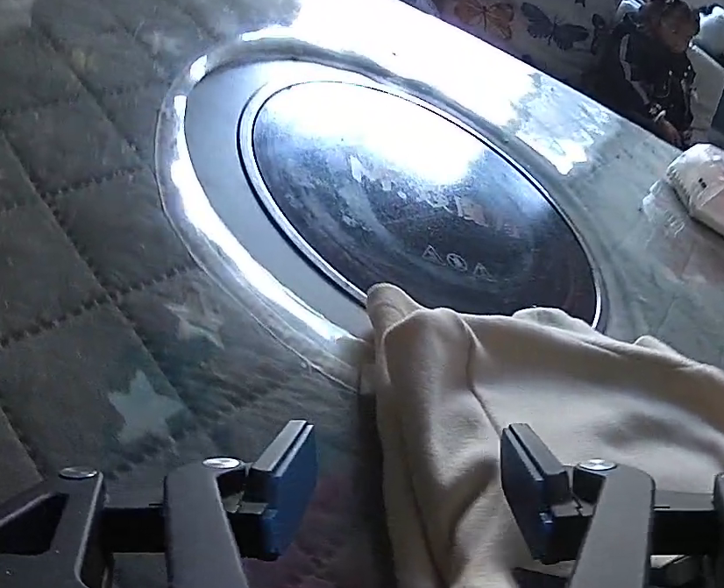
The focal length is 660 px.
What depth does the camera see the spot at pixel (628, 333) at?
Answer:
About 0.37 m.
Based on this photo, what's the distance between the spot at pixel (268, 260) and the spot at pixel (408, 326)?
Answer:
About 0.07 m.
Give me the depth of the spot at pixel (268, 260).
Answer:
About 0.27 m.
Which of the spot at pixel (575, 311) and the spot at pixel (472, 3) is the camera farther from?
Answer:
The spot at pixel (472, 3).
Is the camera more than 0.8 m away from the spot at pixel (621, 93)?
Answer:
Yes.
